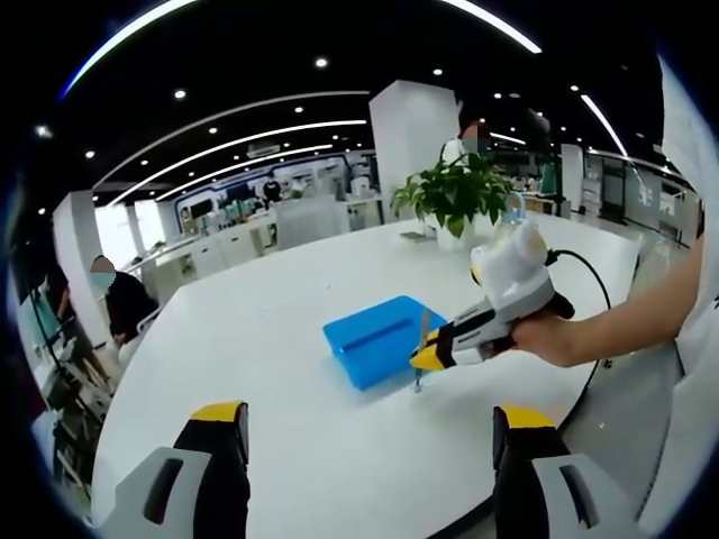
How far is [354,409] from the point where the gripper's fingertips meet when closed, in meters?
0.207

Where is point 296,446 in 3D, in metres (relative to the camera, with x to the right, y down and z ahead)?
(-0.097, 0.198, 0.243)

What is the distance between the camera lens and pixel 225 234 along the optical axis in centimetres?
223.6

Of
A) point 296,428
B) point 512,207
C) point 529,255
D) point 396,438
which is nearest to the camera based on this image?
point 529,255

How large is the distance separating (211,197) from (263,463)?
584.8 centimetres

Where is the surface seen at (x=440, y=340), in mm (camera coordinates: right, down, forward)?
(79, 58, 263)

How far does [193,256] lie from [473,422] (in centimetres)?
294.9

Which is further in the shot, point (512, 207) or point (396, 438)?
point (512, 207)

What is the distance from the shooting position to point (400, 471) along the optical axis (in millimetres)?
205

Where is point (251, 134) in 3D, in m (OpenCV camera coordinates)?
(-2.283, -2.944, 3.298)

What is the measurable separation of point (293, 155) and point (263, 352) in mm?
5295

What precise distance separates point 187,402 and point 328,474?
0.304 m

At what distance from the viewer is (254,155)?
4.060 m

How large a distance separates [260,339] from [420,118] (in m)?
3.089

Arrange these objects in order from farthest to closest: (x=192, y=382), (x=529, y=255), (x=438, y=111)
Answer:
(x=438, y=111), (x=192, y=382), (x=529, y=255)

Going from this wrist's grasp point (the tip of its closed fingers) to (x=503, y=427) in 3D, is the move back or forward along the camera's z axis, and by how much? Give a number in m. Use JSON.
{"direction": "back", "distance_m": 0.037}

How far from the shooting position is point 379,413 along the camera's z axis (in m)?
0.282

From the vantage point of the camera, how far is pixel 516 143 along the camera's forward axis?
12.584ft

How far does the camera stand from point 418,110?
2311mm

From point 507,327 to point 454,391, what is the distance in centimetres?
14.4

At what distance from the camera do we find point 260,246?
2744mm

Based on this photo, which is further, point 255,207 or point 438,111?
point 255,207

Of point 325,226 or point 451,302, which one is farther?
point 325,226

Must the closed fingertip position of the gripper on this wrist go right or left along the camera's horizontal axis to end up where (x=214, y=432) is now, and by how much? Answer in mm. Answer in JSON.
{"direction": "left", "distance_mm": 65}

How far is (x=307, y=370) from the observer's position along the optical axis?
0.372 metres

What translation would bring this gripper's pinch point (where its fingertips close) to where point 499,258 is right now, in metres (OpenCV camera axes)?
(0.105, -0.086, 0.066)

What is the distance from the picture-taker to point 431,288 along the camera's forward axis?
1.855 ft
